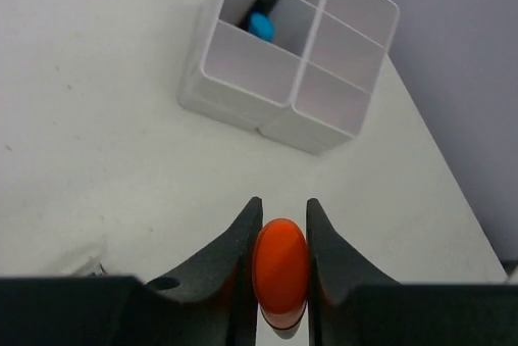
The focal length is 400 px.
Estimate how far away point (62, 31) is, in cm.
36.6
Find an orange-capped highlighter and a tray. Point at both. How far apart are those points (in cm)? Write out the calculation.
Orange-capped highlighter: at (279, 265), depth ≈ 11.1 cm
Tray: at (245, 81), depth ≈ 39.6 cm
Difference across the image ≈ 12.0 cm
Depth difference = 39.6 - 11.1 = 28.5 cm
Distance = sqrt(difference across the image^2 + depth difference^2) = sqrt(12.0^2 + 28.5^2) = 30.9 cm
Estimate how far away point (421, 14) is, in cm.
63.5
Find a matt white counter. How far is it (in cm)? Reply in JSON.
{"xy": [74, 138], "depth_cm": 34.4}
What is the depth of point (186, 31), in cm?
44.3
